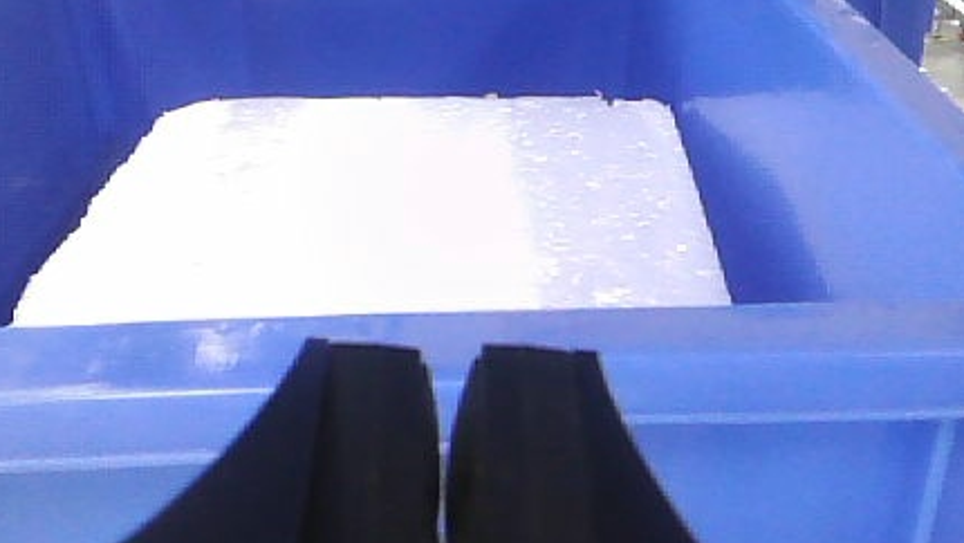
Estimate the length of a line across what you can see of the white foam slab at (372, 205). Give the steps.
Actual size ≈ 24.3 cm
Opposite edges: (87, 214), (699, 195)
Size in the image = sqrt((699 - 87)^2 + (214 - 195)^2) = 612 px
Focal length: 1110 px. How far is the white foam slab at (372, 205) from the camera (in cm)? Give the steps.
Depth = focal length * actual size / size in the image = 1110 * 24.3 / 612 = 44.1 cm
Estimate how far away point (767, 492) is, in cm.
22.2
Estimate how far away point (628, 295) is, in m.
0.38
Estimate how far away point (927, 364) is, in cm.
19.5
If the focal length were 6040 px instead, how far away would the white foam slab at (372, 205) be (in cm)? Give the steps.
Depth = focal length * actual size / size in the image = 6040 * 24.3 / 612 = 239.8 cm
